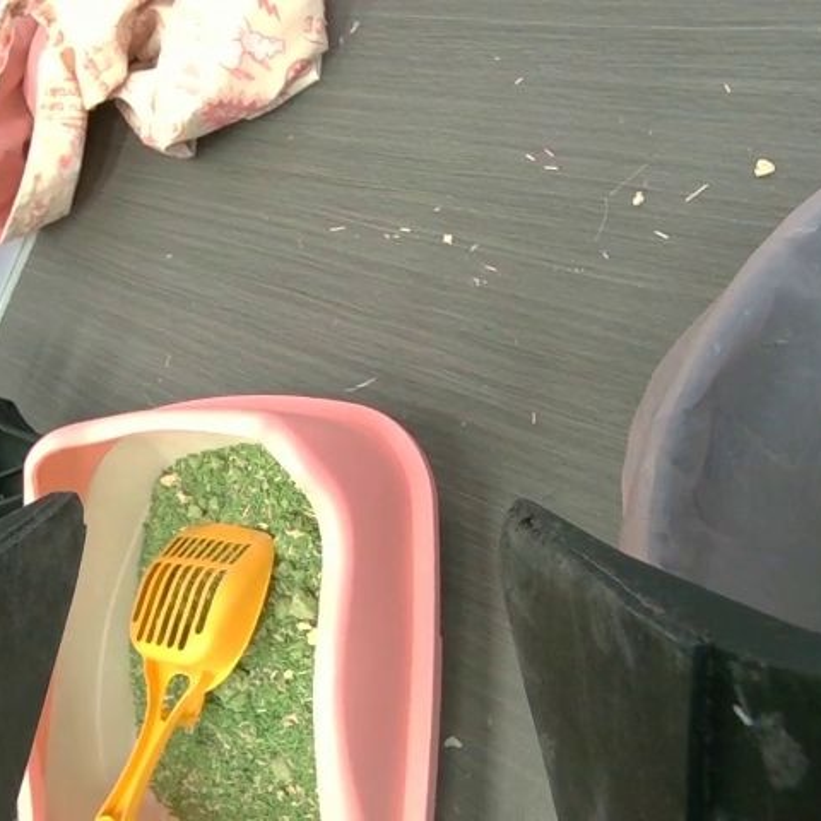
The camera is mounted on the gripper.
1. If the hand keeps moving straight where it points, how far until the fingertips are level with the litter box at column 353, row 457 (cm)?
15.9 cm
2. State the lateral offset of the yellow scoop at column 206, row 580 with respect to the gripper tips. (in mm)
59 mm to the left
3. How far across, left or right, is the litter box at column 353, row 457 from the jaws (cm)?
3.2 cm to the right
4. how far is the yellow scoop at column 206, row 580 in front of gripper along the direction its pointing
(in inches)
5.9 in
